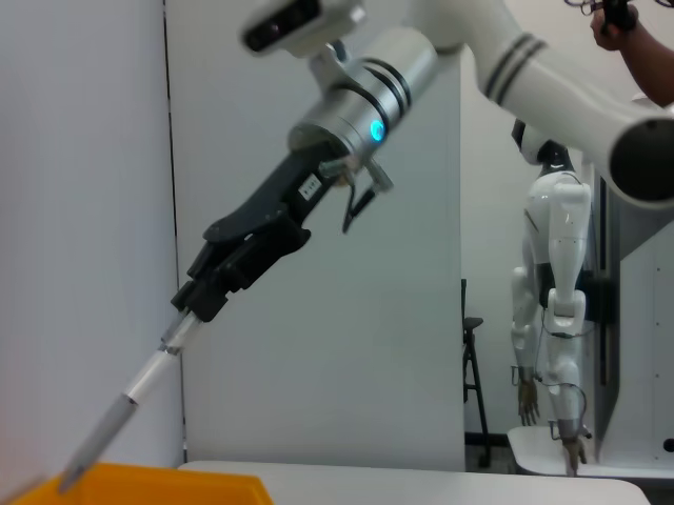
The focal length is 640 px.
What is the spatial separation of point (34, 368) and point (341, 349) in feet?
1.36

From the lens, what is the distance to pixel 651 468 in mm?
1971

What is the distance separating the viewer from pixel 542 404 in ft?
7.93

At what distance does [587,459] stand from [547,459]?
0.15 metres

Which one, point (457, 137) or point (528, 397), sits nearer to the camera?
point (457, 137)

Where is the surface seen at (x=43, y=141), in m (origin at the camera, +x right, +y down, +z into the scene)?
(-0.274, -0.109, 0.619)

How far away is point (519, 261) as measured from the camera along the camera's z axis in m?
2.69

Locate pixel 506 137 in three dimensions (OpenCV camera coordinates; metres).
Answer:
(0.722, -0.486, 2.649)

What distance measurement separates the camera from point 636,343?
1949mm

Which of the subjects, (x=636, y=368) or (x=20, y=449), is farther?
(x=636, y=368)

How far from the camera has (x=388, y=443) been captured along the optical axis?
898 millimetres

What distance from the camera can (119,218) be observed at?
0.78m

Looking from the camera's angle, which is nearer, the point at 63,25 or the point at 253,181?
the point at 63,25

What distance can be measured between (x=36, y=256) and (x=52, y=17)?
0.23 metres

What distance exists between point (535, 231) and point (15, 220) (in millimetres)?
1746

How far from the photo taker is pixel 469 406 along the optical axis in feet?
9.01

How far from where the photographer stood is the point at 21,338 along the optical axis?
59.8 cm

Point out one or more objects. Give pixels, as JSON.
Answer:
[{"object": "pen", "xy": [121, 416]}]
